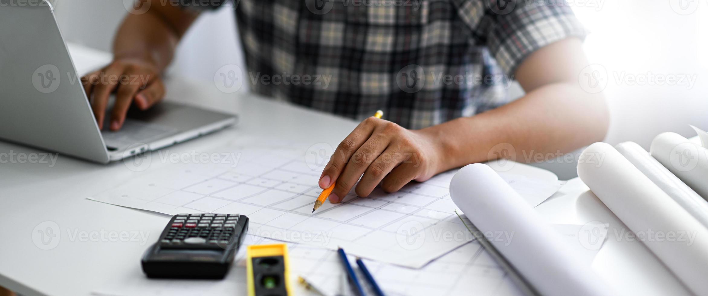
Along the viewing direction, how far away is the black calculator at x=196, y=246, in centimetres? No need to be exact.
Depth: 53 cm.
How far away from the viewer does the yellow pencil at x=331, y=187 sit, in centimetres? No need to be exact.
Looks like 65 cm.
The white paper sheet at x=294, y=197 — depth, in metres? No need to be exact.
Roughly 0.67 m from the viewpoint.
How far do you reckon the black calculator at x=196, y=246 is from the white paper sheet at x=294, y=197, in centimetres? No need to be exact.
That's roughly 16 cm.
